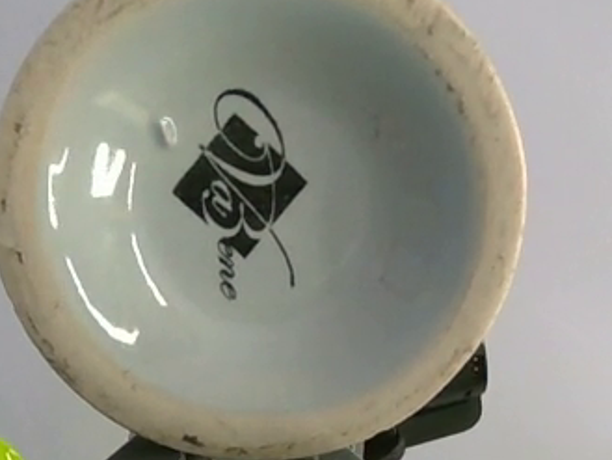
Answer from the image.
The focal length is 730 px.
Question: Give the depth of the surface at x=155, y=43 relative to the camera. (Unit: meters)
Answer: 0.092 m

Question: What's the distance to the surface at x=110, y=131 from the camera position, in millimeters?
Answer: 94 mm

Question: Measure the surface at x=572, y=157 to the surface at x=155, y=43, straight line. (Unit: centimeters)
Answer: 71.0 cm

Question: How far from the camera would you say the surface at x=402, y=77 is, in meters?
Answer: 0.094 m

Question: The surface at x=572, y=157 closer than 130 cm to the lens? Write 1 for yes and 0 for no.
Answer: 1

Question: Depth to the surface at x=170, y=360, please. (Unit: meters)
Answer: 0.094 m

